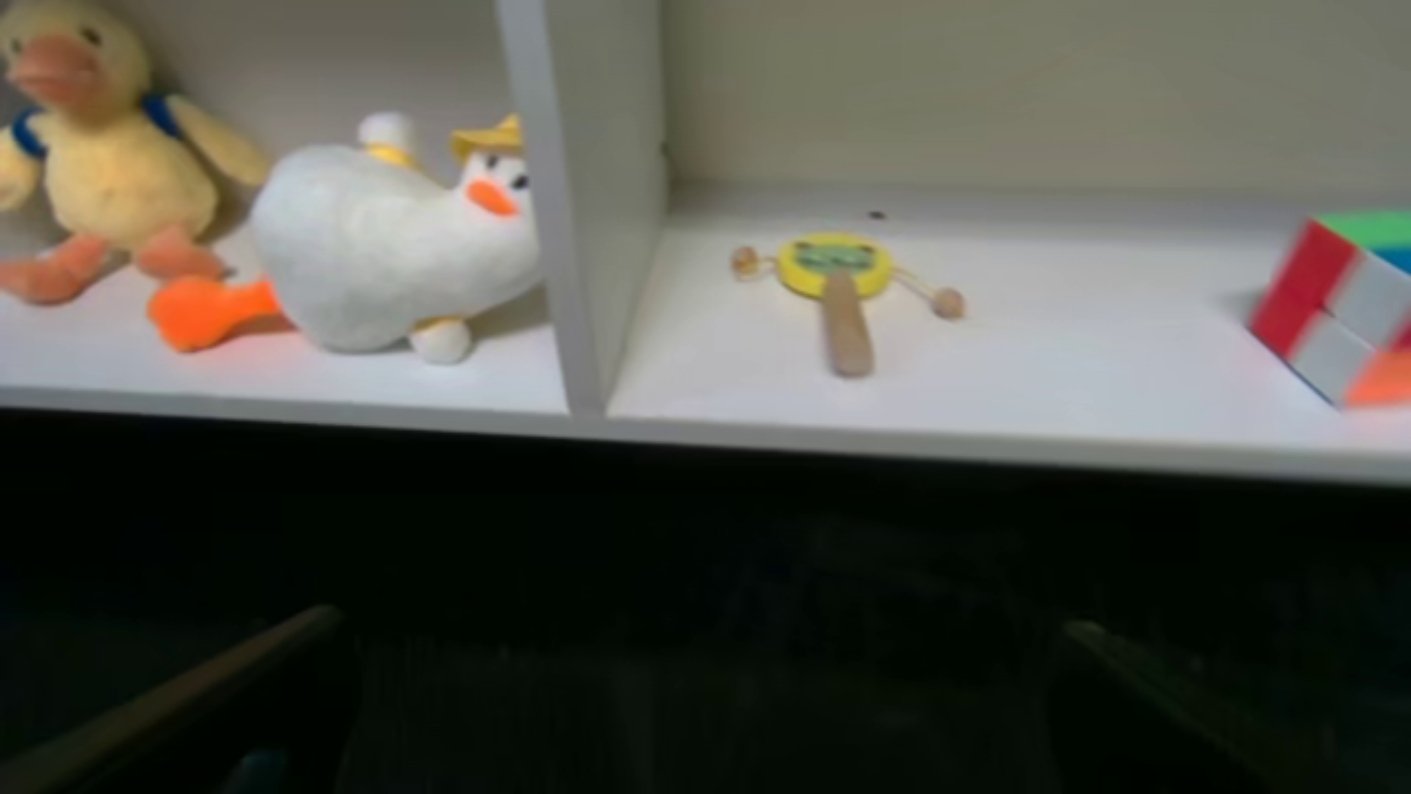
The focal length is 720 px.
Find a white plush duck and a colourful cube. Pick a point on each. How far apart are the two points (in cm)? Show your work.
White plush duck: at (393, 254), depth ≈ 26.0 cm
Colourful cube: at (1334, 307), depth ≈ 25.2 cm
Offset in the image plane ≈ 33.5 cm
Depth offset = 26.0 - 25.2 = 0.8 cm
Straight-line distance = √(offset in the image plane² + depth offset²) = √(33.5² + 0.8²) = 33.5 cm
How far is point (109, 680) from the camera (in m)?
0.284
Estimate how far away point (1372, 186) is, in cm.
37.2
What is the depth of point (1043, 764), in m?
0.248
